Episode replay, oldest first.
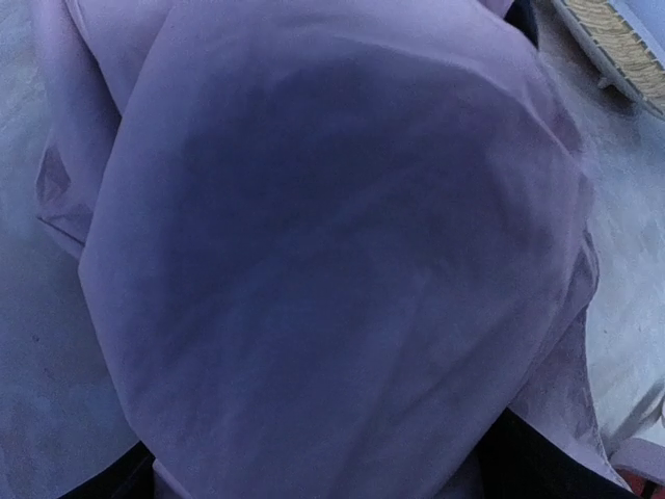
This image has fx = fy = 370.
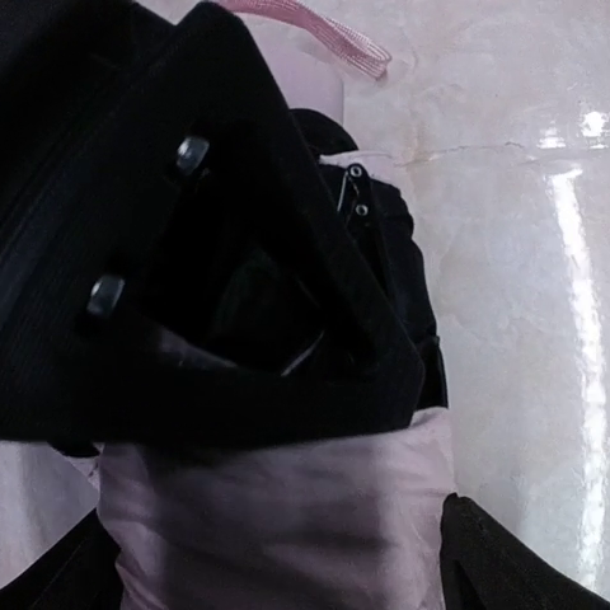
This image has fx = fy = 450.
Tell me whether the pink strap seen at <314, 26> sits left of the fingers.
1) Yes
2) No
2)
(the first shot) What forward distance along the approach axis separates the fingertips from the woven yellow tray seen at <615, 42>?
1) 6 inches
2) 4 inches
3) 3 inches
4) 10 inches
4)
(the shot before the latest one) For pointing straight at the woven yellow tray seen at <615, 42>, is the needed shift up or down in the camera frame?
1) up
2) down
1)
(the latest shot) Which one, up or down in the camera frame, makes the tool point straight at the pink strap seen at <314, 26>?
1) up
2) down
1)
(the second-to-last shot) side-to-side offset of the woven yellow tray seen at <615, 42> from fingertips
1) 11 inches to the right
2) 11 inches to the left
1)
